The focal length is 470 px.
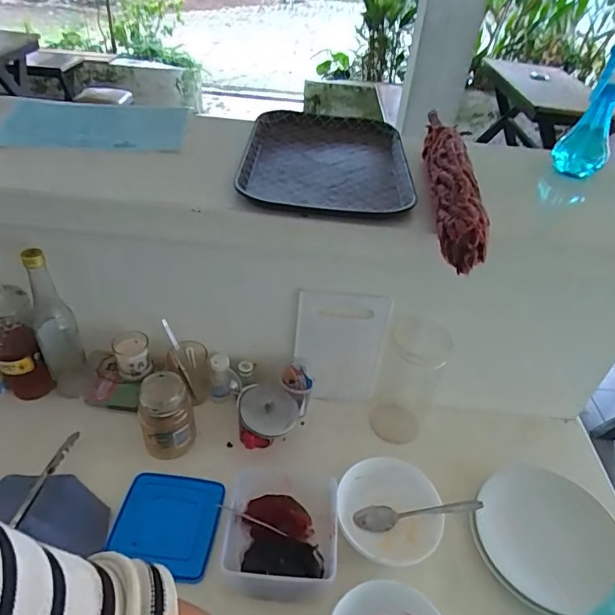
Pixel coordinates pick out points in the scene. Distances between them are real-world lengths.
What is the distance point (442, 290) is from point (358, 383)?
8.57 inches

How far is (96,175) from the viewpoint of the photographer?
0.79 m

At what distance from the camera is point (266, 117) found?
2.703 ft

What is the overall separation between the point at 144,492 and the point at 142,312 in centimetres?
26.7

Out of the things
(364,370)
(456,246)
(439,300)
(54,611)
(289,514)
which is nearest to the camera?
(54,611)

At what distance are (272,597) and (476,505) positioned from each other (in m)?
0.29

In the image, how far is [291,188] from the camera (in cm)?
65.1

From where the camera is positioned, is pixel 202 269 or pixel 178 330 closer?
pixel 202 269

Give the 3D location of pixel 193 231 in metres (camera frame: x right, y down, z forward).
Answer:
(-0.151, -0.101, 0.620)

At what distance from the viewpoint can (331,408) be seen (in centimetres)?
81.4

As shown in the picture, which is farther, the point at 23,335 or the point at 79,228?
the point at 23,335

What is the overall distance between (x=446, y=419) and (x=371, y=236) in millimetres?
366

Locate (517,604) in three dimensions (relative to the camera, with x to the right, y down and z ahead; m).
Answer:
(0.269, 0.382, 0.603)

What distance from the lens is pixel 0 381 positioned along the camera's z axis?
2.493 feet

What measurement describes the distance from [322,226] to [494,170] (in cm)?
45.8

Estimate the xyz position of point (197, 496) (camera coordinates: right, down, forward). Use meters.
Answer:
(-0.158, 0.271, 0.673)

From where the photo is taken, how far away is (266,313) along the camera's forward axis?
732mm

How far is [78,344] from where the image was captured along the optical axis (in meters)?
0.75

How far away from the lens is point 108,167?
763 mm

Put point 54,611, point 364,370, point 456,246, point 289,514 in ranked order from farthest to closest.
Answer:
1. point 364,370
2. point 289,514
3. point 456,246
4. point 54,611

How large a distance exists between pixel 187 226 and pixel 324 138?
0.33 meters

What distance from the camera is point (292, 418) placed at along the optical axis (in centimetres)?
71.8
